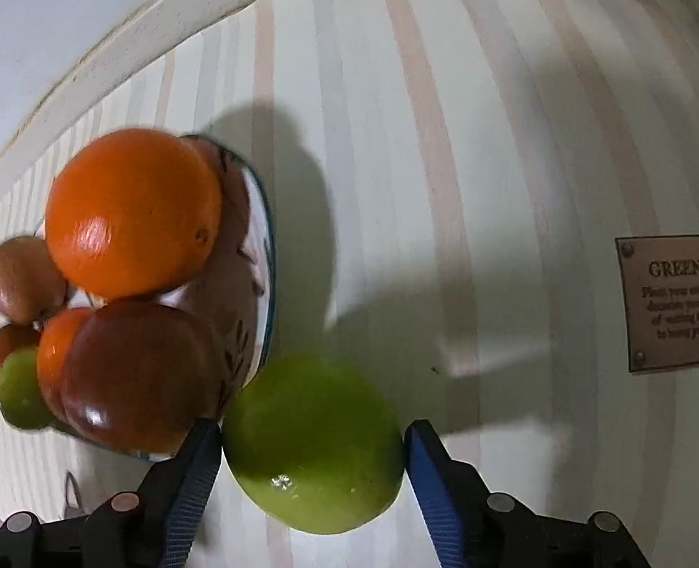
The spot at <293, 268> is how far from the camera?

164 millimeters

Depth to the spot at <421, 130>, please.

151 millimeters

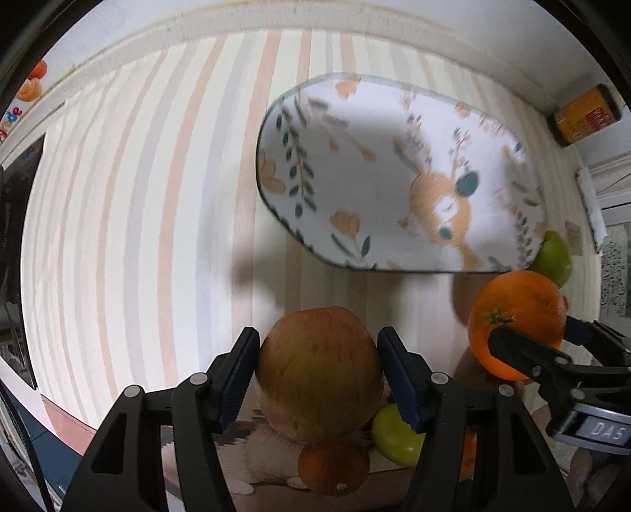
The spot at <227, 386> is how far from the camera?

71 millimeters

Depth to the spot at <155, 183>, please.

160 millimeters

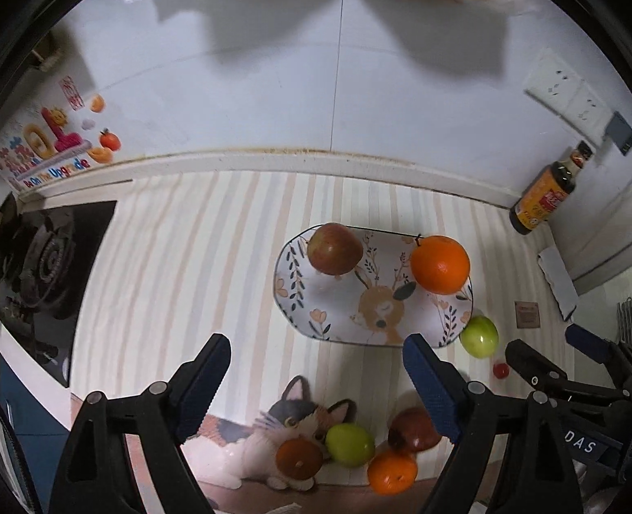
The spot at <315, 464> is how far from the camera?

201 millimeters

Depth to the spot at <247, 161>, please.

402 millimeters

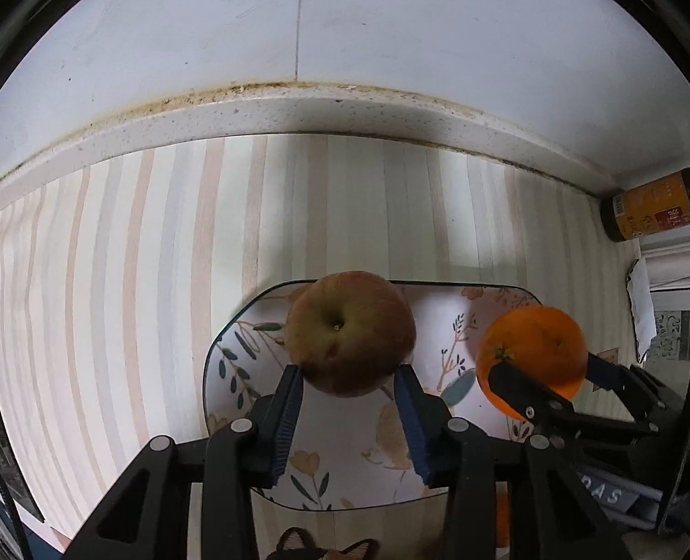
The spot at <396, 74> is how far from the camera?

150 millimeters

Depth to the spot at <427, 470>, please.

61 millimeters

